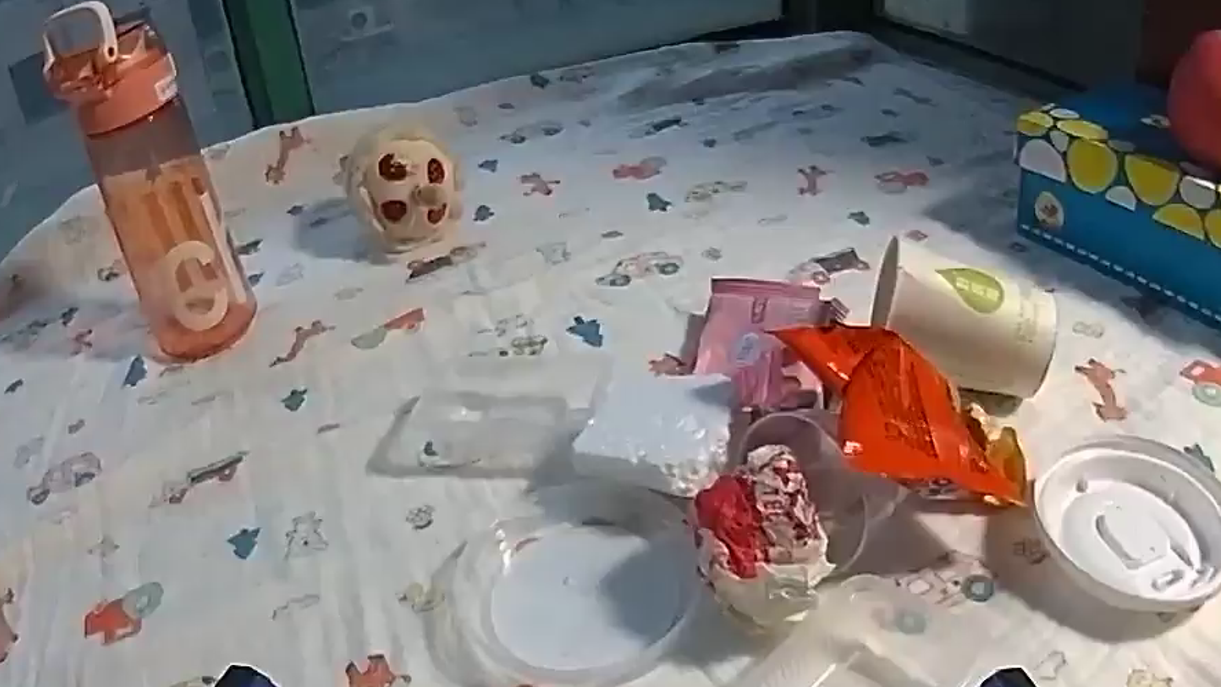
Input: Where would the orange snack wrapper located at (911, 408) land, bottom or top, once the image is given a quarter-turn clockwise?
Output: bottom
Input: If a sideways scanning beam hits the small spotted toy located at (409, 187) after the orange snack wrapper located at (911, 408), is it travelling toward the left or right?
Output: left
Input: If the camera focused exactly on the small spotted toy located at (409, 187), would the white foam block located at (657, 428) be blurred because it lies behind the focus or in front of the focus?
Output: in front of the focus
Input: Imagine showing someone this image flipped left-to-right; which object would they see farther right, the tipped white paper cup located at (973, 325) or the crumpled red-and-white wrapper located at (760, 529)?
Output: the crumpled red-and-white wrapper
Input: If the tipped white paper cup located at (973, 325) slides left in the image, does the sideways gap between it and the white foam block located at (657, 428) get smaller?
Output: yes
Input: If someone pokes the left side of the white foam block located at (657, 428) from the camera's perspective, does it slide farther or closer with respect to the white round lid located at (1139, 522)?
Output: closer
